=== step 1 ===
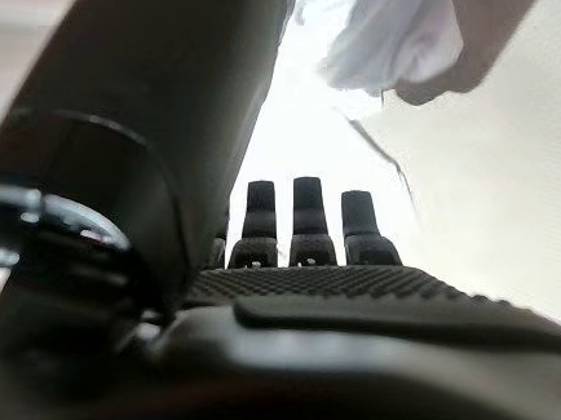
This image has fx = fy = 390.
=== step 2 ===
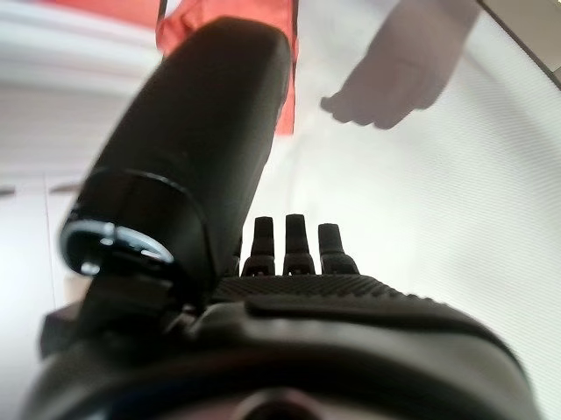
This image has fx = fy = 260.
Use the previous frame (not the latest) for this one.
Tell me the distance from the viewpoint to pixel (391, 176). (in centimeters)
about 31.0 centimeters
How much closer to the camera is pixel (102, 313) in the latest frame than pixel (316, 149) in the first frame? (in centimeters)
29.5 centimeters
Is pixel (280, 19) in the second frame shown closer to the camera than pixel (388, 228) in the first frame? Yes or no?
no
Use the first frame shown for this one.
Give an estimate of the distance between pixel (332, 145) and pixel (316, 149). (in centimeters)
about 1.7 centimeters
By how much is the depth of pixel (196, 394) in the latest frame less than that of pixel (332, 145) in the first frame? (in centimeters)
29.2 centimeters
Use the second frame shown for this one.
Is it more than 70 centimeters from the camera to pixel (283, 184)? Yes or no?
no
